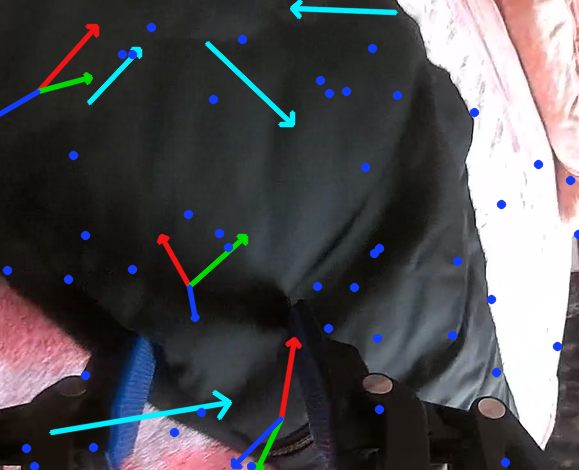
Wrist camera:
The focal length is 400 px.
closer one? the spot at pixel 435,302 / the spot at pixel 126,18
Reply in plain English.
The spot at pixel 126,18, by the look of it.
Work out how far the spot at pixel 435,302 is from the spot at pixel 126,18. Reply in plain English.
Just about 16.1 cm.
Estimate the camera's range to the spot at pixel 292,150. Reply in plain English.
It's 12.3 cm away.
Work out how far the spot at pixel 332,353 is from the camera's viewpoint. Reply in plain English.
9.5 cm, roughly.
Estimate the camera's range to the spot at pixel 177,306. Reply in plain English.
11.0 cm or so.
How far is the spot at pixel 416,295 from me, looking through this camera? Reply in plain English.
15.7 cm.
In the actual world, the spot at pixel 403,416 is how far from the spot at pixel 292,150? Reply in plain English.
Around 8.5 cm, point to point.
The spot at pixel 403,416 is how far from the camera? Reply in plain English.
It's about 6.9 cm away.
